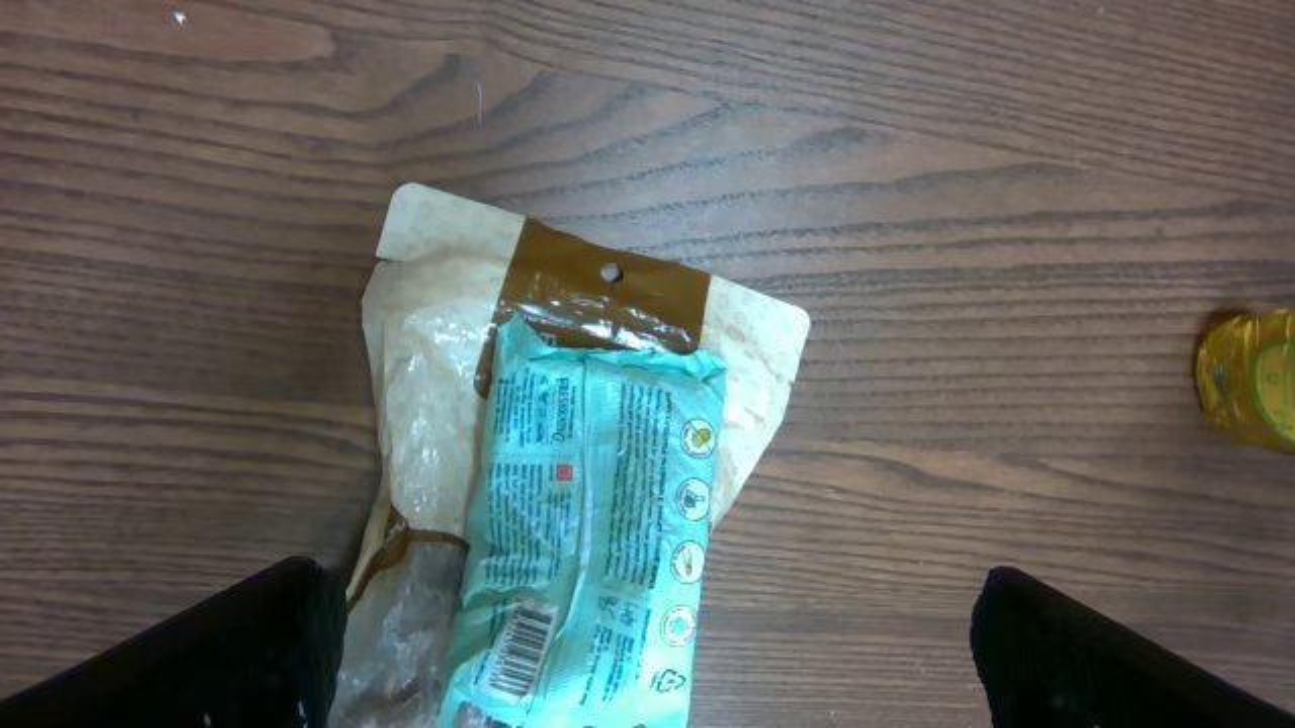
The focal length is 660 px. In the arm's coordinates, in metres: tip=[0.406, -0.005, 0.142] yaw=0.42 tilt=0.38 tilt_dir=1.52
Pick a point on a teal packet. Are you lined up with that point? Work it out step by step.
Teal packet: pixel (573, 646)
Spot straight below the gripper: (584, 434)
Offset right in the picture ~ -0.004 m
Offset up in the picture ~ -0.063 m
Picture right, in the arm's axes = (cos(yaw), sin(yaw)) = (cos(0.42), sin(0.42)) = (0.913, 0.408)
Picture up, in the arm's axes = (-sin(yaw), cos(yaw)) = (-0.408, 0.913)
Move = offset right * picture right + offset up * picture up = -0.004 * (0.913, 0.408) + (-0.063) * (-0.408, 0.913) = (0.022, -0.059) m
New position = tip + move = (0.406, -0.005) + (0.022, -0.059) = (0.428, -0.064) m
Length of the move = sqrt(0.022**2 + (-0.059)**2) = 0.063 m
Lined up (within 0.02 m)? 0.063 >= 0.02, so no
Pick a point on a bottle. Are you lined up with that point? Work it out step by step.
Bottle: pixel (1247, 342)
Spot straight below the gripper: (584, 434)
Offset right in the picture ~ 0.274 m
Offset up in the picture ~ 0.025 m
Picture right, in the arm's axes = (cos(yaw), sin(yaw)) = (cos(0.42), sin(0.42)) = (0.913, 0.408)
Picture up, in the arm's axes = (-sin(yaw), cos(yaw)) = (-0.408, 0.913)
Move = offset right * picture right + offset up * picture up = 0.274 * (0.913, 0.408) + 0.025 * (-0.408, 0.913) = (0.240, 0.135) m
New position = tip + move = (0.406, -0.005) + (0.240, 0.135) = (0.646, 0.130) m
Length of the move = sqrt(0.240**2 + 0.135**2) = 0.275 m
Lined up (within 0.02 m)? 0.275 >= 0.02, so no
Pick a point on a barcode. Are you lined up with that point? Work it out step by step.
Barcode: pixel (523, 638)
Spot straight below the gripper: (584, 434)
Offset right in the picture ~ -0.019 m
Offset up in the picture ~ -0.060 m
Picture right, in the arm's axes = (cos(yaw), sin(yaw)) = (cos(0.42), sin(0.42)) = (0.913, 0.408)
Picture up, in the arm's axes = (-sin(yaw), cos(yaw)) = (-0.408, 0.913)
Move = offset right * picture right + offset up * picture up = -0.019 * (0.913, 0.408) + (-0.060) * (-0.408, 0.913) = (0.007, -0.063) m
New position = tip + move = (0.406, -0.005) + (0.007, -0.063) = (0.413, -0.068) m
Length of the move = sqrt(0.007**2 + (-0.063)**2) = 0.063 m
Lined up (within 0.02 m)? 0.063 >= 0.02, so no
